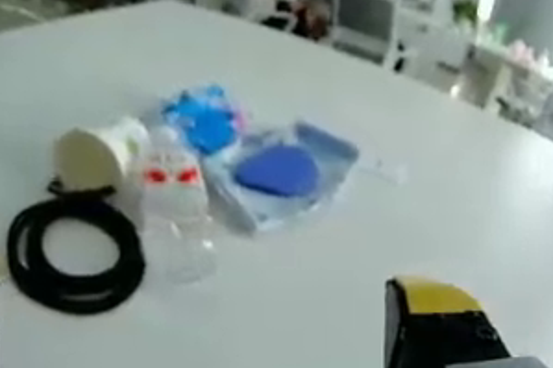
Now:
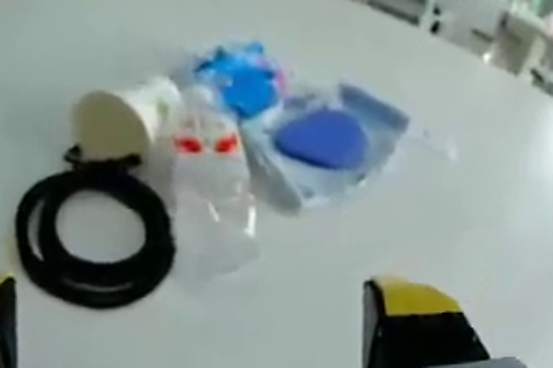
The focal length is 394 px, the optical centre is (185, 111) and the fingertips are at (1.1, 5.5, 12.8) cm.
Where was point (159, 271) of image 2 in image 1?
[131, 284]
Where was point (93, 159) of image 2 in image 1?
[73, 190]
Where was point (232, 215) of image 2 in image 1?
[192, 233]
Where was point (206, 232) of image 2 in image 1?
[170, 249]
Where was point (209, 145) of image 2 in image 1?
[173, 175]
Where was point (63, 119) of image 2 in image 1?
[45, 155]
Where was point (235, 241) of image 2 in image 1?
[197, 256]
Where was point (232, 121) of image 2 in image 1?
[194, 156]
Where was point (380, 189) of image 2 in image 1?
[332, 213]
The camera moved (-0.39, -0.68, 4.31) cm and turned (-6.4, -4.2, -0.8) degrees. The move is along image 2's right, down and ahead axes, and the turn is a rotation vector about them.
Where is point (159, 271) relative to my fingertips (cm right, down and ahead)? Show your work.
In image 1: (131, 284)
Lens distortion: too large to triangulate
Depth ≈ 23.3 cm
Right of the camera ≈ -1.7 cm
Down from the camera ≈ 10.1 cm
From the fingertips = (right, down, depth) − fingertips = (-1.7, 10.1, 23.3) − (1.1, 5.5, 12.8) = (-2.8, 4.6, 10.5) cm
Between the fingers? no
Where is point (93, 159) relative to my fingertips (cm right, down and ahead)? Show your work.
In image 1: (73, 190)
Lens distortion: too large to triangulate
Depth ≈ 29.7 cm
Right of the camera ≈ -7.1 cm
Down from the camera ≈ 3.7 cm
From the fingertips = (right, down, depth) − fingertips = (-7.1, 3.7, 29.7) − (1.1, 5.5, 12.8) = (-8.2, -1.8, 16.9) cm
Between the fingers? no
